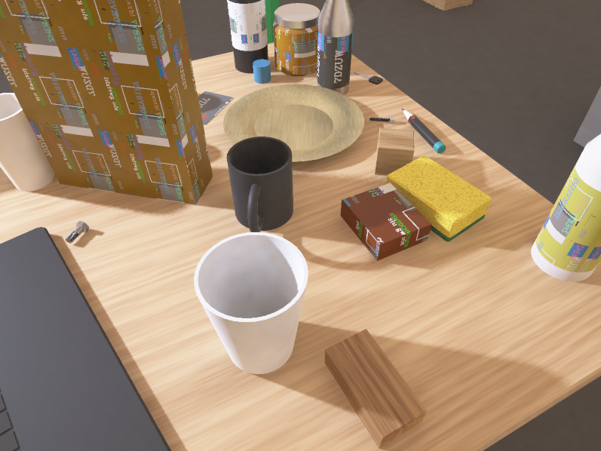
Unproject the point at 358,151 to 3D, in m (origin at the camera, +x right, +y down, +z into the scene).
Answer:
(0.080, -0.102, 0.624)

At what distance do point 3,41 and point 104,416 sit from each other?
14.54 inches

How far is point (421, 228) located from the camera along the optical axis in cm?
48.3

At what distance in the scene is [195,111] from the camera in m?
0.51

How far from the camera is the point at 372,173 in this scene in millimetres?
591

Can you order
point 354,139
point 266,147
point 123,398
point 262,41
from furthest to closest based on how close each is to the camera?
point 262,41 → point 354,139 → point 266,147 → point 123,398

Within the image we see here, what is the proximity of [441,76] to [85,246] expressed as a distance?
2.02 meters

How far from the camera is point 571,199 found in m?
0.42

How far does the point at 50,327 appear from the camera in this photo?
1.369ft

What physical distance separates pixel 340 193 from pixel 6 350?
381 millimetres

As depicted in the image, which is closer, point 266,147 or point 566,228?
point 566,228

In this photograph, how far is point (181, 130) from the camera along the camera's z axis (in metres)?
0.48

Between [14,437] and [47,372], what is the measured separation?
2.09 inches

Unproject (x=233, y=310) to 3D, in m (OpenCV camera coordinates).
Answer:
(-0.061, 0.077, 0.411)

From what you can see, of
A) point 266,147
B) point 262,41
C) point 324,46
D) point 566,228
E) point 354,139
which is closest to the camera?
point 566,228

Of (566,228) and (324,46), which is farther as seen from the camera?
(324,46)

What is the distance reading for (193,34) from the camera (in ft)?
8.26

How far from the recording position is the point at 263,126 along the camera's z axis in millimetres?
662

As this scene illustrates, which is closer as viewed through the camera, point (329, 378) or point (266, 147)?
point (329, 378)

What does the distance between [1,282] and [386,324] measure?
384 millimetres

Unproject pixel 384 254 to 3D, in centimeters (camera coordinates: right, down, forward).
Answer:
(9.0, 3.1, 48.3)

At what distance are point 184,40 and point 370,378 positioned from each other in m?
0.37

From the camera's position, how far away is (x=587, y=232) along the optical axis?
418 millimetres
